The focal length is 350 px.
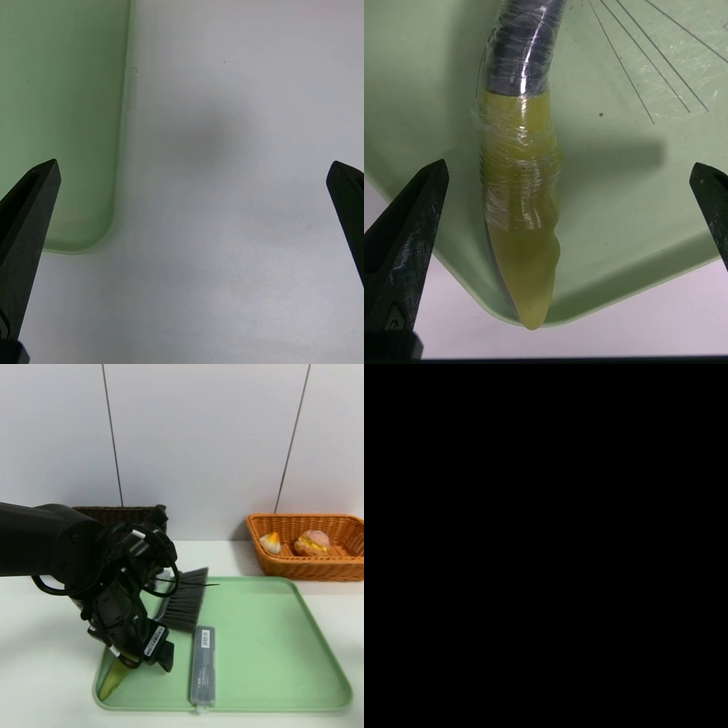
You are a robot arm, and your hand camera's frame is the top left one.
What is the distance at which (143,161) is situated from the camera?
0.26m

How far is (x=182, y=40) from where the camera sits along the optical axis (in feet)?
0.84

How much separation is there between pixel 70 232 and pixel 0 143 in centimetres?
8.8

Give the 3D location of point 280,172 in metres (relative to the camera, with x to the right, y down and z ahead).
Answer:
(0.069, -0.007, 0.254)

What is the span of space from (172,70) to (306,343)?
0.22 metres

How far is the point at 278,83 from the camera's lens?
0.25 metres

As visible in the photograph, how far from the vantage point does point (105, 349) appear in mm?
263

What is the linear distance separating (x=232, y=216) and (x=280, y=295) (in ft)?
0.22

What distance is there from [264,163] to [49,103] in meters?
0.17

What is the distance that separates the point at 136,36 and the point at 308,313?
23.5cm

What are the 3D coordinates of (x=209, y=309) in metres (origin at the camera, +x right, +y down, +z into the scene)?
(0.019, 0.093, 0.257)

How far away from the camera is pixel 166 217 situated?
259 millimetres

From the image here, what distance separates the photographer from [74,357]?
0.868 ft

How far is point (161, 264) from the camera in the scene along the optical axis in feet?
0.85

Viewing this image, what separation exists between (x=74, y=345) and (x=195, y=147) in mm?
178

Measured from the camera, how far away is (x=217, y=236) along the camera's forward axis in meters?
0.26

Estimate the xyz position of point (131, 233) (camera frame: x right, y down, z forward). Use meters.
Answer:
(-0.038, 0.038, 0.260)

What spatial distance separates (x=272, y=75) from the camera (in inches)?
9.98
